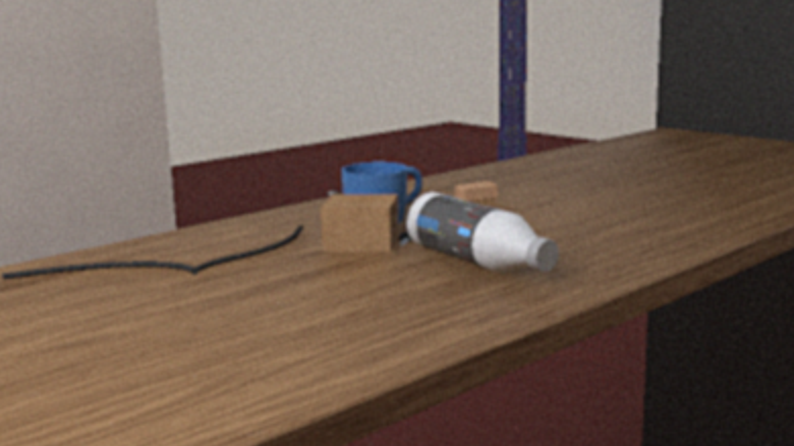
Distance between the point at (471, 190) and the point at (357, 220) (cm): 26 cm
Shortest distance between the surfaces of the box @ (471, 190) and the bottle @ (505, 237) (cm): 19 cm
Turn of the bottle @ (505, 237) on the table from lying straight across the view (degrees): 54 deg
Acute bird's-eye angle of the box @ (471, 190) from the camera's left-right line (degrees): 26 deg
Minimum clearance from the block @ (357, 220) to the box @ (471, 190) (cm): 18 cm
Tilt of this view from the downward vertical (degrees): 76 deg
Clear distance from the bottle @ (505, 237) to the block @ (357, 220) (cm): 2 cm
